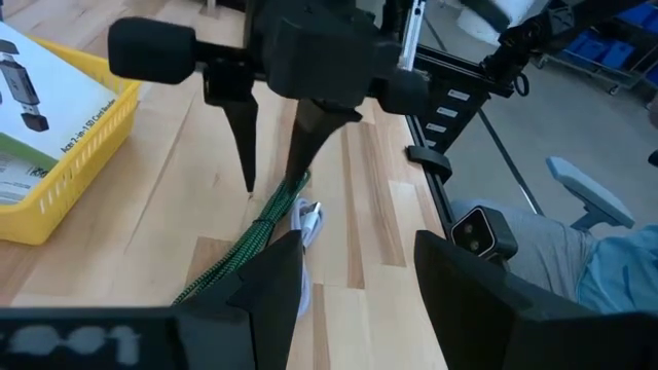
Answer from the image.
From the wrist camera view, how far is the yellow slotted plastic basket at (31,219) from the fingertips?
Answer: approximately 19.7cm
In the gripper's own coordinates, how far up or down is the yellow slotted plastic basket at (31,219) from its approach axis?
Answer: 2.6cm down
